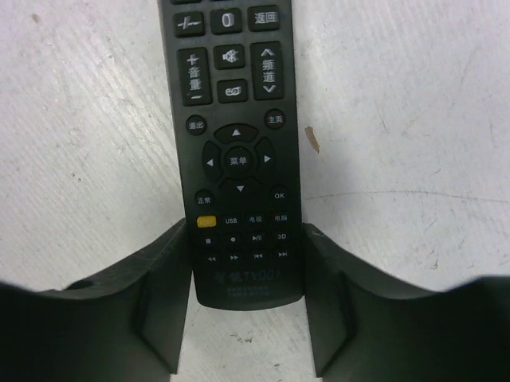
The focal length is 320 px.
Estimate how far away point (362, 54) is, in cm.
12.7
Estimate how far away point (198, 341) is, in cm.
17.1
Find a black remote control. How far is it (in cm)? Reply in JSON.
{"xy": [229, 48], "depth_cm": 11.0}
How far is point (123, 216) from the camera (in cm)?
15.0
